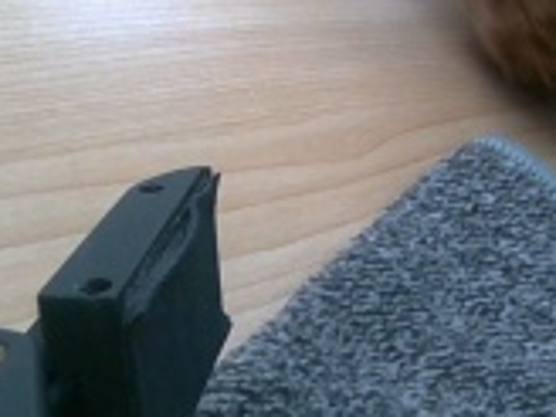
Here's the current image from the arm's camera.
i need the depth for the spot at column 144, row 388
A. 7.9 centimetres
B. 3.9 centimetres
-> A
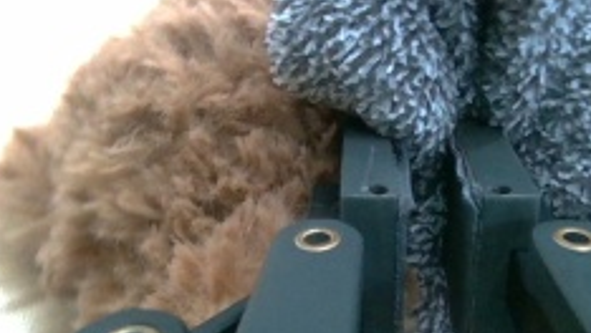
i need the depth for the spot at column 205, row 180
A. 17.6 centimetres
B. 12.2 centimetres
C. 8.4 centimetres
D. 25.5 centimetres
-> B
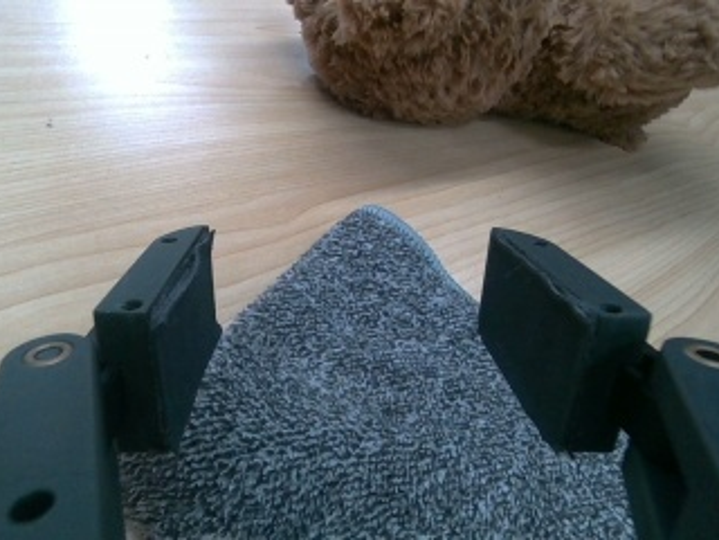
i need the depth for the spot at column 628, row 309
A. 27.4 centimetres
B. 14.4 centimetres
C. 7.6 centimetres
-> C
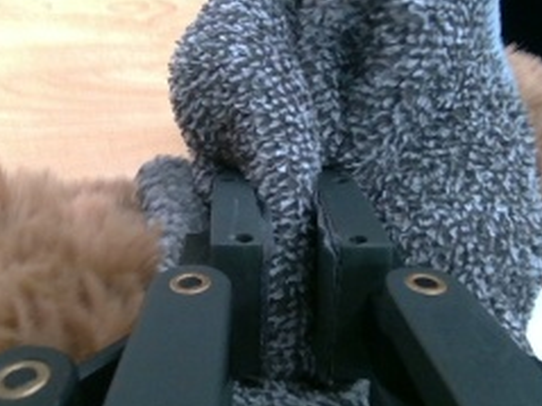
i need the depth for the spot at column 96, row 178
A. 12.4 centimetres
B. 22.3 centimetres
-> B
